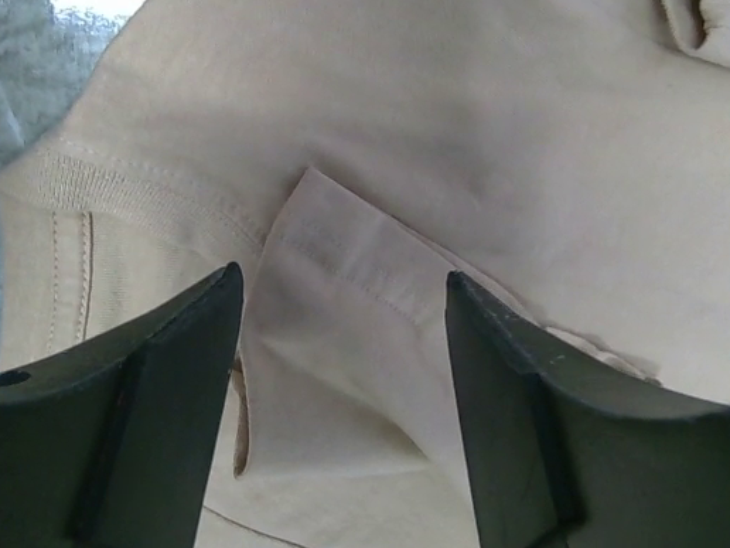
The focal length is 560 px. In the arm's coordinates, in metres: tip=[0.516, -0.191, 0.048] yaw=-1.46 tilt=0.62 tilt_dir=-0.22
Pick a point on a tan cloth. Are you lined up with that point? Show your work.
Tan cloth: pixel (396, 78)
Spot straight below the gripper: (327, 248)
Error right in the image ≈ 0.022 m
Error up in the image ≈ 0.052 m
Image right, in the arm's axes = (cos(yaw), sin(yaw)) = (cos(-1.46), sin(-1.46)) = (0.111, -0.994)
Image up, in the arm's axes = (-sin(yaw), cos(yaw)) = (0.994, 0.111)
Move = error right × image right + error up × image up = 0.022 × (0.111, -0.994) + 0.052 × (0.994, 0.111) = (0.054, -0.016) m
Target = tip + move = (0.516, -0.191) + (0.054, -0.016) = (0.570, -0.207) m
Length of the move = √(0.054² + (-0.016)²) = 0.056 m
Lined up (within 0.02 m)? 0.056 ≥ 0.02, so no
